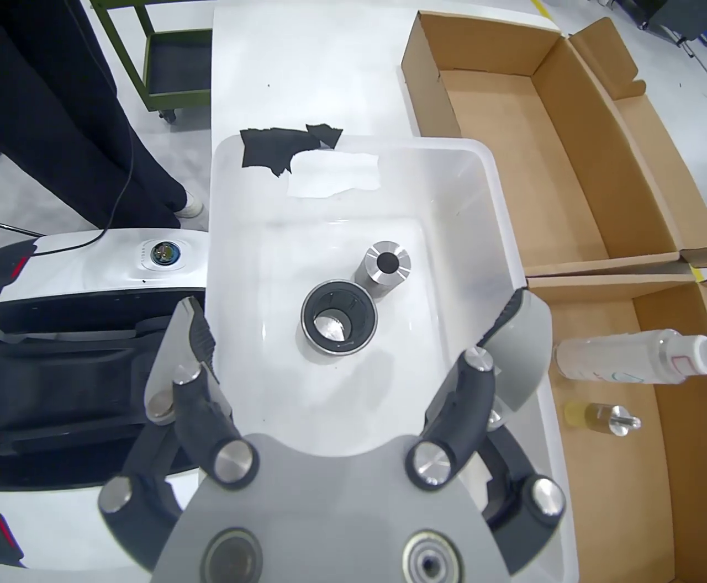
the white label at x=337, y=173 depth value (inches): 8.2
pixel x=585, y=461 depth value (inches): 8.9
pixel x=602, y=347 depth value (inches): 8.1
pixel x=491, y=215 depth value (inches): 7.1
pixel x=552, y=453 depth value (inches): 5.5
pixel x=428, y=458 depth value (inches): 2.2
